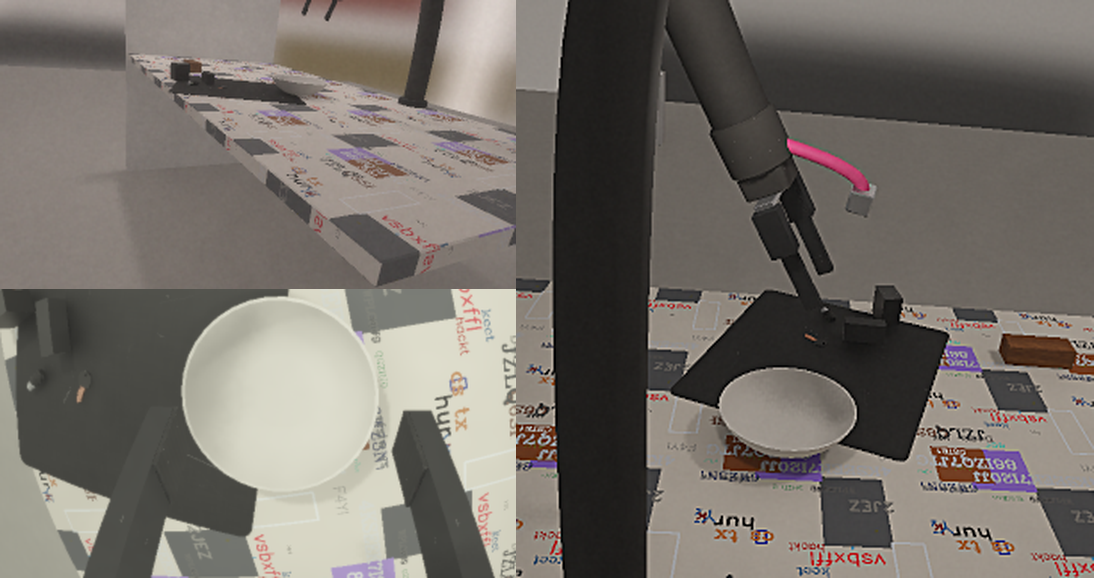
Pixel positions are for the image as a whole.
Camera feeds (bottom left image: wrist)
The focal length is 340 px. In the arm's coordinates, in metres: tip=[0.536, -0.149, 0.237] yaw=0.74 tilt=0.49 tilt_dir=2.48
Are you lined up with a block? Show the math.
Block: pixel (8, 308)
Going straight down, the gripper lands at: (313, 363)
Gap right in the image ≈ -0.369 m
Gap up in the image ≈ 0.073 m
Image right, in the arm's axes = (cos(yaw), sin(yaw)) = (cos(0.74), sin(0.74)) = (0.738, 0.674)
Image up, in the arm's axes = (-sin(yaw), cos(yaw)) = (-0.674, 0.738)
Move = gap right × image right + gap up × image up = -0.369 × (0.738, 0.674) + 0.073 × (-0.674, 0.738) = (-0.322, -0.195) m
Target = tip + move = (0.536, -0.149) + (-0.322, -0.195) = (0.214, -0.344) m
Length of the move = √((-0.322)² + (-0.195)²) = 0.376 m
Lined up (within 0.02 m)? 0.376 ≥ 0.02, so no
